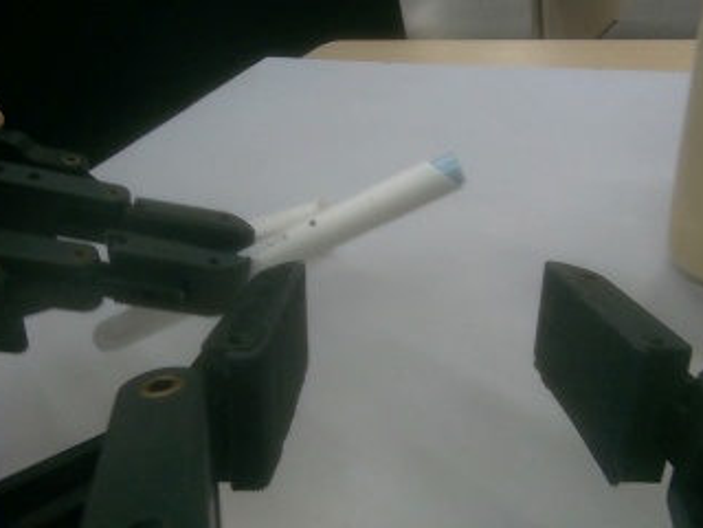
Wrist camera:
Is the separation between the spot at pixel column 20, row 214 and the camera under 10 centimetres? Answer yes or no. No
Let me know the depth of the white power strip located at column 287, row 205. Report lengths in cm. White power strip not found
